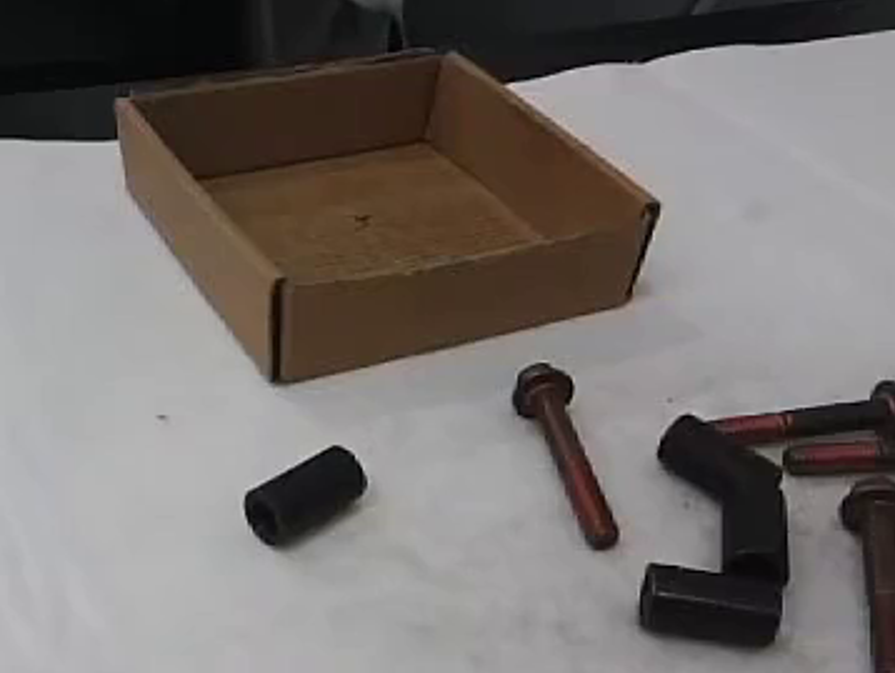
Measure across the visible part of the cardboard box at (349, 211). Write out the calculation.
Actual size: about 16.7 cm
Edge pixels: (170, 247), (604, 160)
Size in the image = sqrt((604 - 170)^2 + (247 - 160)^2) = 443 px
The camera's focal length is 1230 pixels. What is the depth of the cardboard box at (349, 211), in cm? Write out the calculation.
Distance from the camera = focal length * actual size / size in the image = 1230 * 16.7 / 443 = 46.4 cm
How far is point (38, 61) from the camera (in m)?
2.19
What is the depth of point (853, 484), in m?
0.39
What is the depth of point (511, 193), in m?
0.51
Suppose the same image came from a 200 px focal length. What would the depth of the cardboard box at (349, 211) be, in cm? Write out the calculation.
Distance from the camera = focal length * actual size / size in the image = 200 * 16.7 / 443 = 7.5 cm
